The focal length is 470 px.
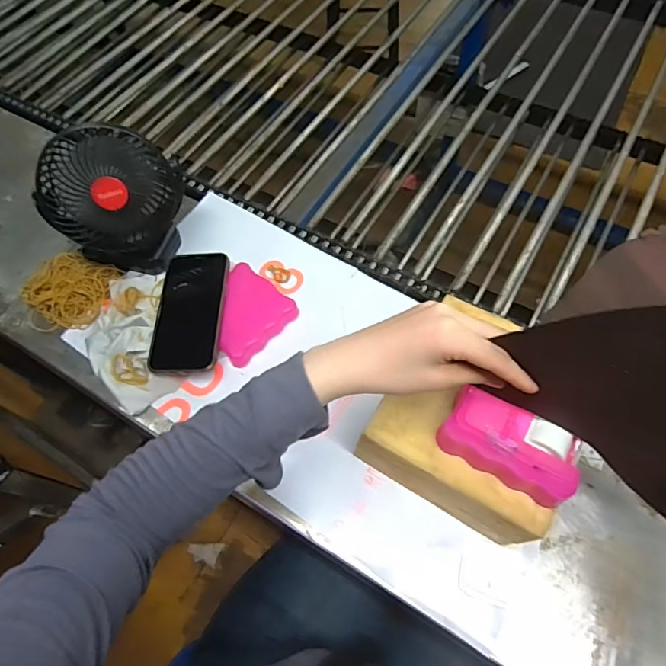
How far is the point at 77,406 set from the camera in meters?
1.137

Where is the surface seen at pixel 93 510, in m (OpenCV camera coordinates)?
(-0.175, 0.130, 0.346)

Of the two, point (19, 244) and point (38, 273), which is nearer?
point (38, 273)

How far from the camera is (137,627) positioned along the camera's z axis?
3.347 feet

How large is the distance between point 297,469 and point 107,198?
370mm

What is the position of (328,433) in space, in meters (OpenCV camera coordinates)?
(-0.005, 0.112, 0.527)

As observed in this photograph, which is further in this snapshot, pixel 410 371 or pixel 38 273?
pixel 38 273

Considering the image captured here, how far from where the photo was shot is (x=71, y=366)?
0.593 meters

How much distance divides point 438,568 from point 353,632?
17.8 cm

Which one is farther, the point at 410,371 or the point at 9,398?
the point at 9,398

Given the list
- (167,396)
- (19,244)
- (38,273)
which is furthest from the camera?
(19,244)

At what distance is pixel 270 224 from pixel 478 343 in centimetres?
44.0

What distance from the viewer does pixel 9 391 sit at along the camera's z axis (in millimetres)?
1347

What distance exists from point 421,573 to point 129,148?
573 millimetres

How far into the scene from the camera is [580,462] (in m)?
0.498

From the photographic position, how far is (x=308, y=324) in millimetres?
590

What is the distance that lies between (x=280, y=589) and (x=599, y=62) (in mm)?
964

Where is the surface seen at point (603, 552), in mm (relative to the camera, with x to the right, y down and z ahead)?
(259, 210, 453)

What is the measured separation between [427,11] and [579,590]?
101.8 centimetres

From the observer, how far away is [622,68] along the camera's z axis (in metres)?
0.803

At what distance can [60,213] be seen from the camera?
0.541 meters

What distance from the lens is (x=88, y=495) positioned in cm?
36.2

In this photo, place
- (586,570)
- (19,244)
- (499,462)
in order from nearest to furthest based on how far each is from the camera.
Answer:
1. (499,462)
2. (586,570)
3. (19,244)
